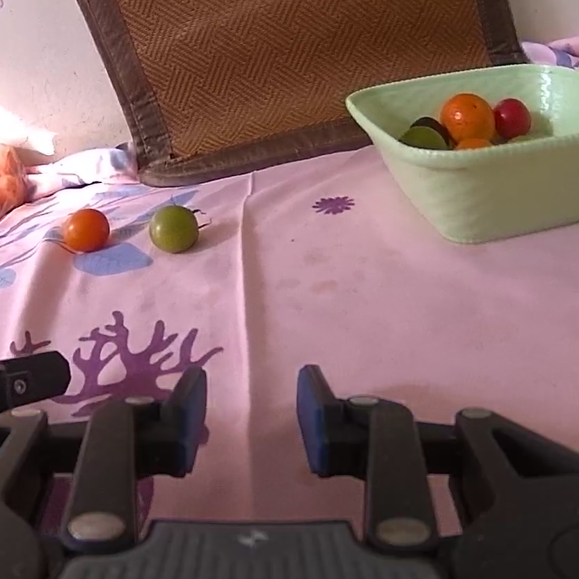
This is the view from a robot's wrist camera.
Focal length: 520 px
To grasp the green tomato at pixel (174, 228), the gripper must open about 0.029 metres.
